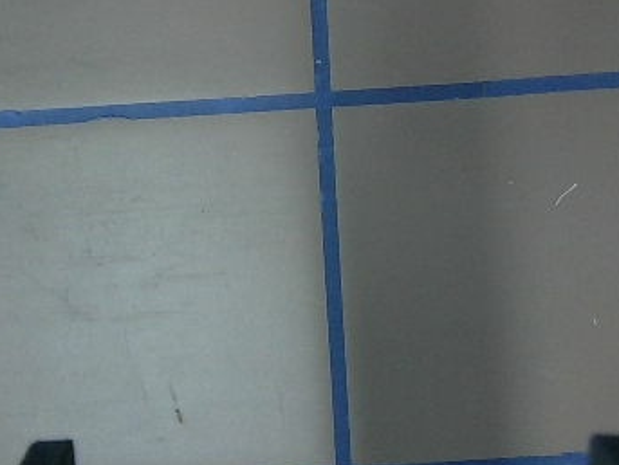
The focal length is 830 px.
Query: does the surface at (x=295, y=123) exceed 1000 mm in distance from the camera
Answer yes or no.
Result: no
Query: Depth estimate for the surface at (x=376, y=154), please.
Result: 517 mm
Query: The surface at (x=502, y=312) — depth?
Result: 535 mm
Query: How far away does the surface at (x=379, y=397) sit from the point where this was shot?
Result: 542 mm
